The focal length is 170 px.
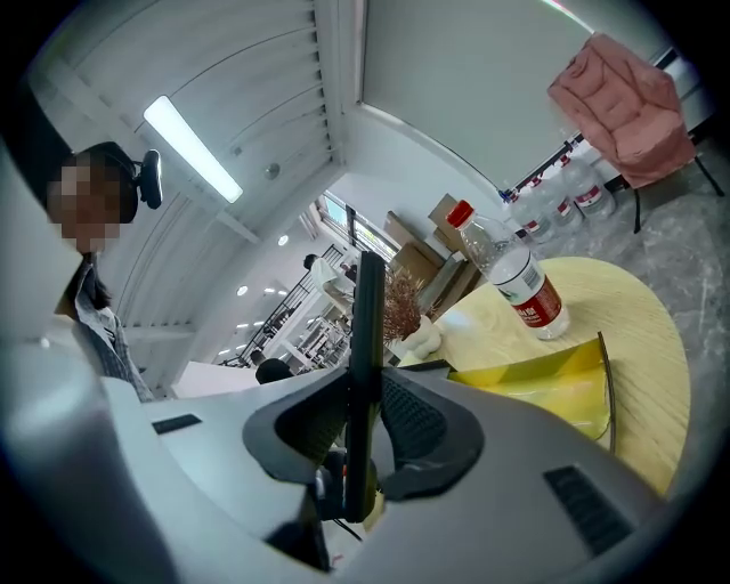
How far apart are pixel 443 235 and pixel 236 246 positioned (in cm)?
316.0

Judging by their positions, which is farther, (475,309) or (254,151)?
(254,151)

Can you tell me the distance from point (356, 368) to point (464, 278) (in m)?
2.383

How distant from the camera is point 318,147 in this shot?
2194mm

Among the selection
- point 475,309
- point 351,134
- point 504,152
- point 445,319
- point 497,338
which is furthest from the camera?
point 351,134

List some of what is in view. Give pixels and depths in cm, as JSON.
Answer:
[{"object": "remote", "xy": [366, 332], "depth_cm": 9.8}]

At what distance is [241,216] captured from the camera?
195.2cm

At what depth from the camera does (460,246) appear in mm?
2366

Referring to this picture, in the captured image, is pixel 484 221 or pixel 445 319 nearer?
pixel 484 221

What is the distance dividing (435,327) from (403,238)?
9.348ft

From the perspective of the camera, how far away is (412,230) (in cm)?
276.4

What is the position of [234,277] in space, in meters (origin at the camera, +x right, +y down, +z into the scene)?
(-2.036, -0.145, 2.308)

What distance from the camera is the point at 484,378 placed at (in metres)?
0.204

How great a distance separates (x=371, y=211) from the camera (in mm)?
3457

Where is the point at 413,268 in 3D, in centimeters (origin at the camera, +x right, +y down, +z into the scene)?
(83.2, -32.2, 293.4)

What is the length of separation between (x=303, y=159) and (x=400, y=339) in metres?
2.858

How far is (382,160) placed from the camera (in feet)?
6.856

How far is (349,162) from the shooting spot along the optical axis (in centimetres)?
254.5
